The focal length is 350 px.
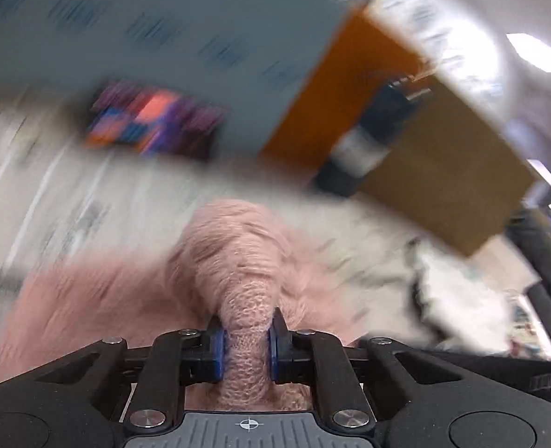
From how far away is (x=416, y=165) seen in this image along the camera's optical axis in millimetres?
607

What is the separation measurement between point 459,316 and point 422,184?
0.918 feet

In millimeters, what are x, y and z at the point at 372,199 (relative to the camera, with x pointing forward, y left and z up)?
(654, -188, 47)

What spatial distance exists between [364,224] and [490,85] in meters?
5.687

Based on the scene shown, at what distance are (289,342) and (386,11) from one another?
14.987 feet

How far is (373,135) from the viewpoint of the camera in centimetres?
46.6

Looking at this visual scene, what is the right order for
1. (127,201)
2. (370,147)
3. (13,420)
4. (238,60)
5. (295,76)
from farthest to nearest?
(370,147) > (295,76) > (238,60) > (127,201) > (13,420)

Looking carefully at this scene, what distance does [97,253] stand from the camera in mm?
242

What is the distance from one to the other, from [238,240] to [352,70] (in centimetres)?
44.5

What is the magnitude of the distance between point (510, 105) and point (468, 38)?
69.39 inches

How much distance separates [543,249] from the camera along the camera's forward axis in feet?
5.001

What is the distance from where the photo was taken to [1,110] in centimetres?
26.2

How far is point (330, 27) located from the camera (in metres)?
0.390

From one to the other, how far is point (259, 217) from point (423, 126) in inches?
20.75

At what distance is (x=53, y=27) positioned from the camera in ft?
0.824

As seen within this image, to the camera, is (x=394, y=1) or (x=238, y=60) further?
(x=394, y=1)

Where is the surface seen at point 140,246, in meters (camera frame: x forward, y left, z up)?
(0.270, 0.110, -0.018)

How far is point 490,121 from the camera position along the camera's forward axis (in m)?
0.555

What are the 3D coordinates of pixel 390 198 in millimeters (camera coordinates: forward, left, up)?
(651, -224, 51)

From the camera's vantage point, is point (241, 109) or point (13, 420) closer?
point (13, 420)

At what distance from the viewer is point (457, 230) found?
0.708 meters

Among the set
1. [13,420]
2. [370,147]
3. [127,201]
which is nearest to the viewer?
[13,420]

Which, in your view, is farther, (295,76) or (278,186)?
(278,186)
